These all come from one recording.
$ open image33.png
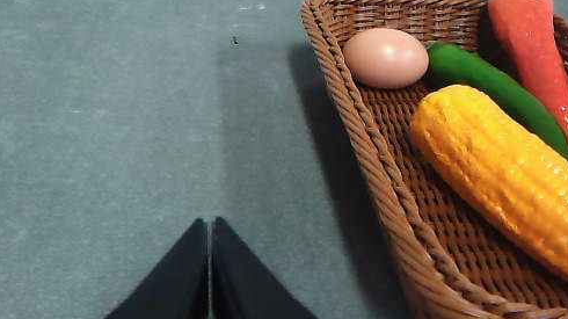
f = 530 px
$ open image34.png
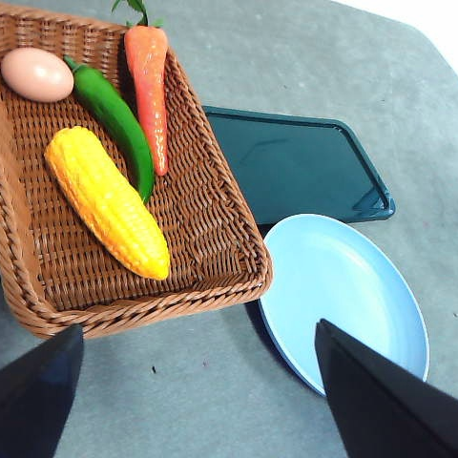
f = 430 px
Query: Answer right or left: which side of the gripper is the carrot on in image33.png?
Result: right
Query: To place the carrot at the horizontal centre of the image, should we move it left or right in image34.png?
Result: right
